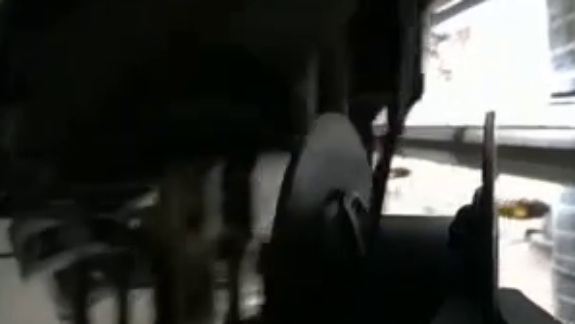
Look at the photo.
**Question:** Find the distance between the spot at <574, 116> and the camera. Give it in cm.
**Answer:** Roughly 249.7 cm from the viewpoint.

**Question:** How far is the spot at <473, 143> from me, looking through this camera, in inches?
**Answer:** Looks like 112.3 in.

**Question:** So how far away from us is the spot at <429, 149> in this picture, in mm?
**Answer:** 3362 mm.

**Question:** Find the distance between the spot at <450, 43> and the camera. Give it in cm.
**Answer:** It's about 426.5 cm away.

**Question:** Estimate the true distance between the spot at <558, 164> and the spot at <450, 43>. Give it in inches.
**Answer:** I'd say 94.6 in.

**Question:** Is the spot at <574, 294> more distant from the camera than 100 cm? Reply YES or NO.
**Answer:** YES.

